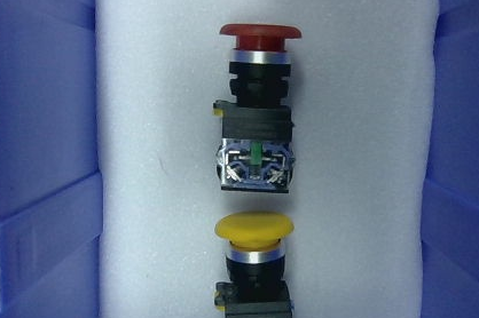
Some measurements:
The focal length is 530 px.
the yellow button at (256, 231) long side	1.4 inches
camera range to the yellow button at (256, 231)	10.0 inches
